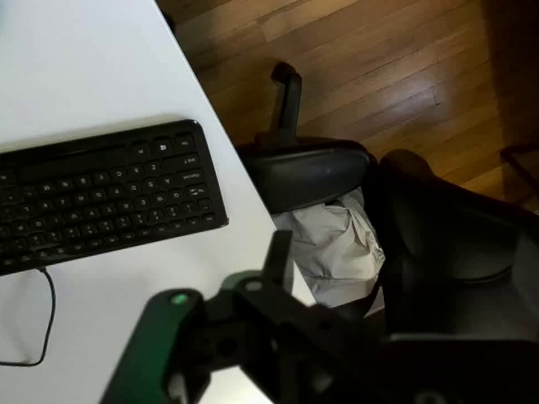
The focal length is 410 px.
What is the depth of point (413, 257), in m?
0.74
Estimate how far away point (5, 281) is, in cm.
49.7
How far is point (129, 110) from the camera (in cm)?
45.0
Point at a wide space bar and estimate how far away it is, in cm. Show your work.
Position in the image: (74, 164)
Endpoints: (18, 175), (126, 154)
Apparent size = sqrt((126 - 18)^2 + (175 - 154)^2) = 110 px
Actual size ≈ 11.2 cm
Distance = focal length * actual size / apparent size = 410 * 11.2 / 110 = 41.7 cm
